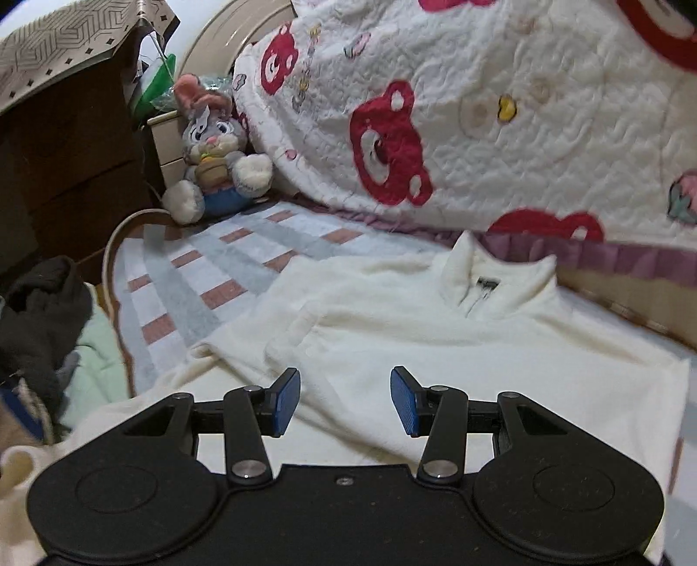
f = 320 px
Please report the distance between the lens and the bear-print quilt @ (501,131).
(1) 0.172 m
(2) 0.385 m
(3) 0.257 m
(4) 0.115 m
(2)
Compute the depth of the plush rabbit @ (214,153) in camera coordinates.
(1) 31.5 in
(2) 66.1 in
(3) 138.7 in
(1)
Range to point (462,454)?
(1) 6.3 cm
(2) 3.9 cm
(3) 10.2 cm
(1)
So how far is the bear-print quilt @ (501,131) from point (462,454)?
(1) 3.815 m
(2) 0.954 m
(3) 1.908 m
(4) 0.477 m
(4)
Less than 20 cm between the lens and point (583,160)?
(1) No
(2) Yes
(1)
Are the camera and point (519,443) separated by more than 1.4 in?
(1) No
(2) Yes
(2)
